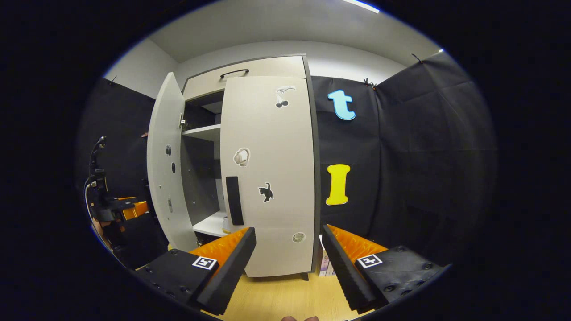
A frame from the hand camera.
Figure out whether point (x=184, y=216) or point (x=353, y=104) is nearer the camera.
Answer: point (x=184, y=216)
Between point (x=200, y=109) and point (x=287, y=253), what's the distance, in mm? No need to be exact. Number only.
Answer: 785
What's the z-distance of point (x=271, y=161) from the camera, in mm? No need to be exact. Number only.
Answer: 397
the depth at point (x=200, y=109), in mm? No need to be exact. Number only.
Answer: 555
